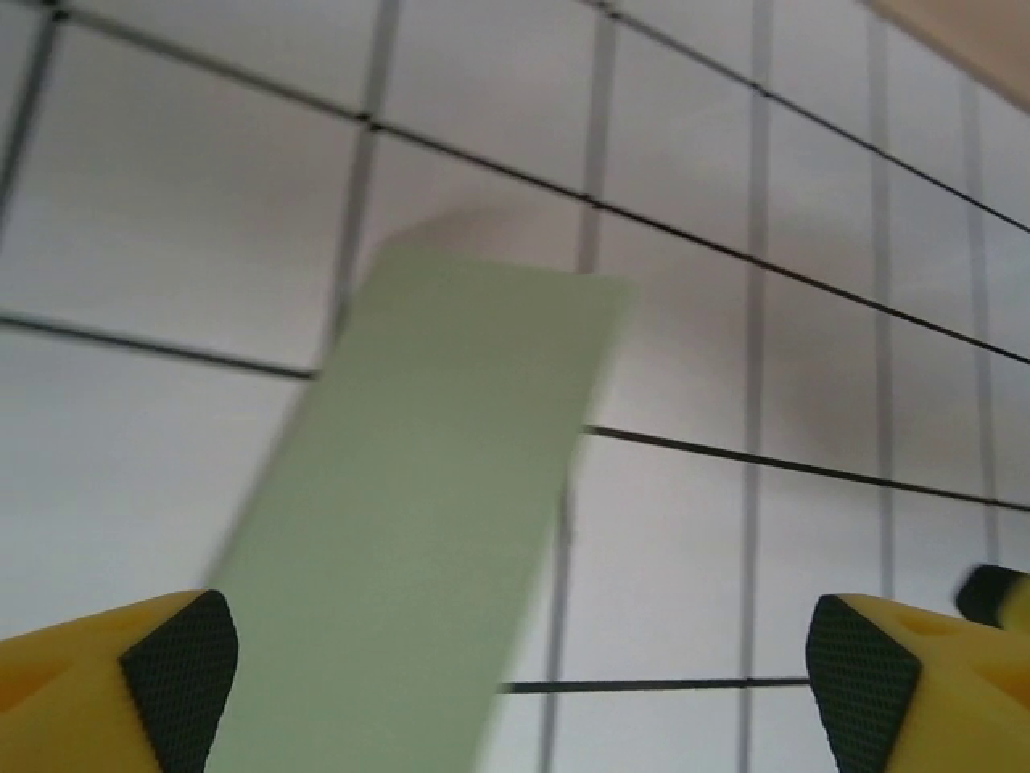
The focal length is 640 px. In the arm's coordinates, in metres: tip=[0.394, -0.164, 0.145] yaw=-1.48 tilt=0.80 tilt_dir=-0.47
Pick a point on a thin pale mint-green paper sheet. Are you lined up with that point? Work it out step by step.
Thin pale mint-green paper sheet: at (377, 570)
Where the gripper would land, going straight down: (356, 571)
Error right in the picture ~ 0.006 m
Error up in the picture ~ 0.000 m
Picture right, in the arm's axes = (cos(yaw), sin(yaw)) = (cos(-1.48), sin(-1.48)) = (0.091, -0.996)
Picture up, in the arm's axes = (-sin(yaw), cos(yaw)) = (0.996, 0.091)
Move = error right * picture right + error up * picture up = 0.006 * (0.091, -0.996) + 0.000 * (0.996, 0.091) = (0.001, -0.006) m
Goal = tip + move = (0.394, -0.164) + (0.001, -0.006) = (0.395, -0.170) m
Distance to move = sqrt(0.001**2 + (-0.006)**2) = 0.006 m
Lined up (within 0.02 m)? 0.006 < 0.02, so yes
